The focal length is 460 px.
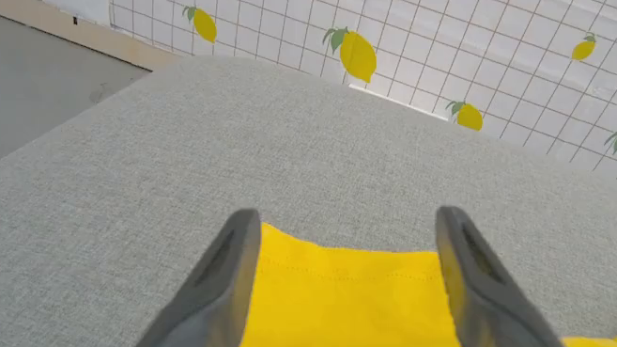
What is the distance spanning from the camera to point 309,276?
24.0 centimetres

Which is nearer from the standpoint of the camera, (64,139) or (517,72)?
(64,139)

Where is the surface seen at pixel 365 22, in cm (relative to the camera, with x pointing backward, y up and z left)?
(-91.4, 29.9, -11.2)

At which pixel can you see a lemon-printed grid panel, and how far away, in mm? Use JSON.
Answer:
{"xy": [482, 9], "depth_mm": 835}

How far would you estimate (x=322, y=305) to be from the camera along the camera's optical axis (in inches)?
8.95

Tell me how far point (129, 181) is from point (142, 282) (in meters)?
0.09

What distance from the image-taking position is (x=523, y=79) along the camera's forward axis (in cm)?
87.3

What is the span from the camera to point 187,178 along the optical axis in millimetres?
299

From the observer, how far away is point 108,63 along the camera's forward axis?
114.9 cm

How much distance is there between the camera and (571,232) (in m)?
0.32

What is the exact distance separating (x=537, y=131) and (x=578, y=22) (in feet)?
0.71

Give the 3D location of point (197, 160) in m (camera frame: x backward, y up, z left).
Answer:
(-0.316, 0.009, 0.075)

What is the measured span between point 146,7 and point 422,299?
39.95 inches

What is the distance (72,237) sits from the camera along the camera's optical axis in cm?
24.5

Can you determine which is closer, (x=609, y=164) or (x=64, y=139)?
(x=64, y=139)

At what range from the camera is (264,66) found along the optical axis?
469mm

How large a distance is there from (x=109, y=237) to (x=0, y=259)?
0.05 m

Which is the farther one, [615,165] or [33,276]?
[615,165]
